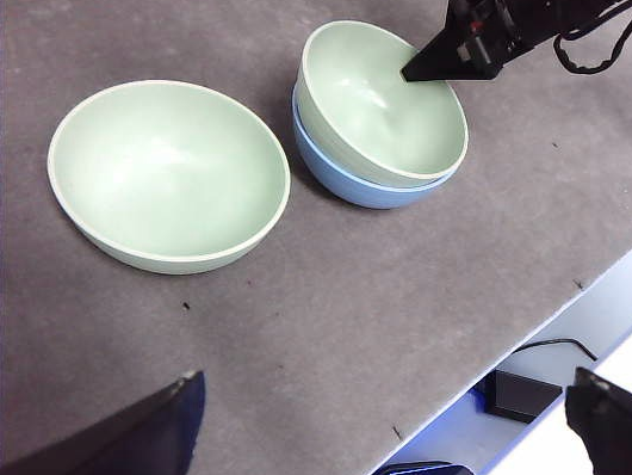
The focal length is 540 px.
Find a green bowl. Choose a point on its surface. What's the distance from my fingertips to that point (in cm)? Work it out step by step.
Where the fingertips would meet: pixel (393, 408), depth: about 12.3 cm
Green bowl: pixel (167, 170), depth: about 38.2 cm
Forward = object depth - fingertip depth = 38.2 - 12.3 = 25.9 cm
Right of the fingertips: about -15.6 cm
Down from the fingertips: about -10.6 cm
Distance = sqrt(forward^2 + right^2 + down^2) = sqrt(25.9^2 + (-15.6)^2 + (-10.6)^2) = 32.0 cm
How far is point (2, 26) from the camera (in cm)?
40.2
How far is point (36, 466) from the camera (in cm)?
7.3
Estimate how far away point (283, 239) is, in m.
0.40
